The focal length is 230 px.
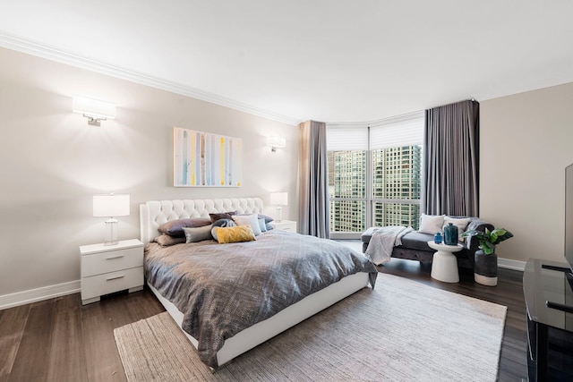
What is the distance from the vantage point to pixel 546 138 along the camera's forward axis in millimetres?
3277

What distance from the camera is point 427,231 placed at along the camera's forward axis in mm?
3857

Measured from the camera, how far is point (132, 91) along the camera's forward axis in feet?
10.3

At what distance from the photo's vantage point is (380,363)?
1.63m

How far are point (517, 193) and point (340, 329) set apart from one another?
11.9 ft

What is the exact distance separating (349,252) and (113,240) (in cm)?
291

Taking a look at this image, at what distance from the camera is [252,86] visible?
352 cm

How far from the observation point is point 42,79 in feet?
8.38

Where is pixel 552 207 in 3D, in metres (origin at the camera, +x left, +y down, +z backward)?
(-3.80, 0.24, -3.22)

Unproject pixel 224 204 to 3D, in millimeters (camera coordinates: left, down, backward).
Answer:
(1080, 233, -3920)

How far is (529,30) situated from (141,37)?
393 cm

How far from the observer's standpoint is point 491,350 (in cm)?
177

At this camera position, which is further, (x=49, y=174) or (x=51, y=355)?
(x=49, y=174)

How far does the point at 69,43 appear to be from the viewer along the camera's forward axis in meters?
2.48

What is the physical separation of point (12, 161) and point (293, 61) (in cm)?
330

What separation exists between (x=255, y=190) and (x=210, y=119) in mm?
1558

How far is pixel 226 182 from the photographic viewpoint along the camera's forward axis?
4.04 m

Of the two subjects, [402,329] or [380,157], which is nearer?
[402,329]

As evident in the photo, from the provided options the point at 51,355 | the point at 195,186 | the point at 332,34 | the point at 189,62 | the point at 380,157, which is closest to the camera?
the point at 51,355

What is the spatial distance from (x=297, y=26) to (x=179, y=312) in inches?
113

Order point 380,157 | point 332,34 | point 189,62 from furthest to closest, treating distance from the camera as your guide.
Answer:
point 380,157 → point 189,62 → point 332,34

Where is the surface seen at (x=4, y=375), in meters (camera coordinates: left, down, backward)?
(1.88, 1.23, -1.51)

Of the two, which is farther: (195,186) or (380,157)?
(380,157)
